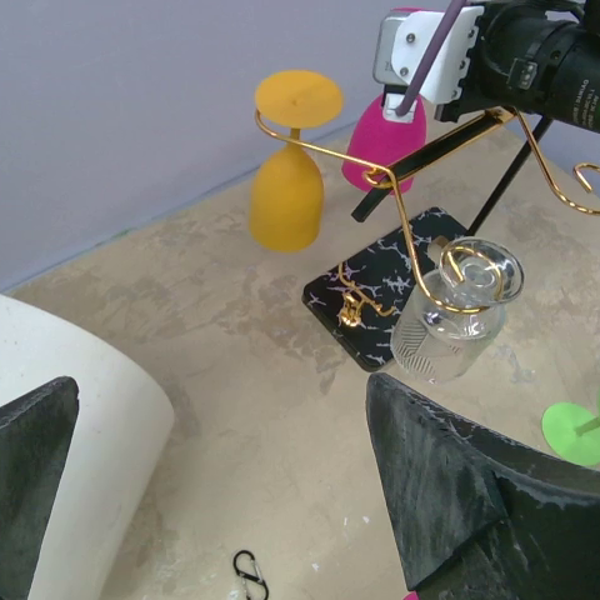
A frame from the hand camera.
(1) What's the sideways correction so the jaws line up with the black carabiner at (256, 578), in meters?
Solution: 0.018 m right
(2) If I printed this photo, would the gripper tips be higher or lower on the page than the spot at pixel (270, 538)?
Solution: higher
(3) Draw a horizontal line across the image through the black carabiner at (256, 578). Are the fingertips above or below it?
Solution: above
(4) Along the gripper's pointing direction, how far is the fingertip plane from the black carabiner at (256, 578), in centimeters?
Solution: 3.9 cm
